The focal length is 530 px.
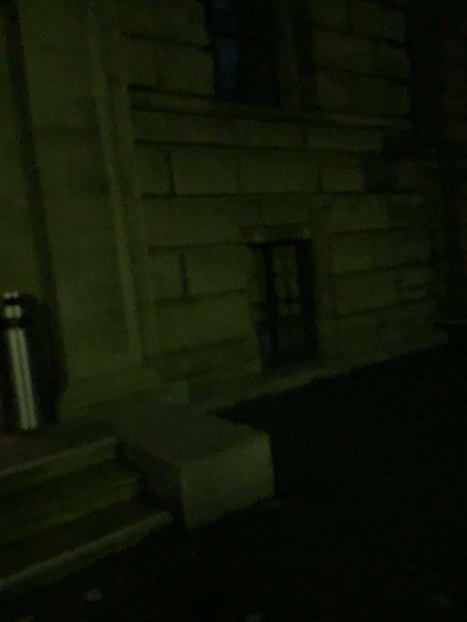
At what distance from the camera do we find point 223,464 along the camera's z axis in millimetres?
3188

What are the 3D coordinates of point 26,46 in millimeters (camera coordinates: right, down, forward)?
(-1611, -2023, 4137)

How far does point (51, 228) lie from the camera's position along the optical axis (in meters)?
4.21

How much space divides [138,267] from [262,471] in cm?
240

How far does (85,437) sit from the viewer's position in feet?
12.0

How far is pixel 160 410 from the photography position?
13.2 ft

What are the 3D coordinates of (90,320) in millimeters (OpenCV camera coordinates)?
(-1182, 138, 4383)

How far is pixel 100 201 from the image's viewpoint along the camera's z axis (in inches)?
175

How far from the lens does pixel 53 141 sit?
4.22 meters

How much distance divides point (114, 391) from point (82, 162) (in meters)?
1.93

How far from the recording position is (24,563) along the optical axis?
2.73m

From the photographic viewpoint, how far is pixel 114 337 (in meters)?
4.60

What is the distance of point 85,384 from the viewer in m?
4.32

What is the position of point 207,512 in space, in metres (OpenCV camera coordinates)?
(-0.15, 1.23, 3.12)
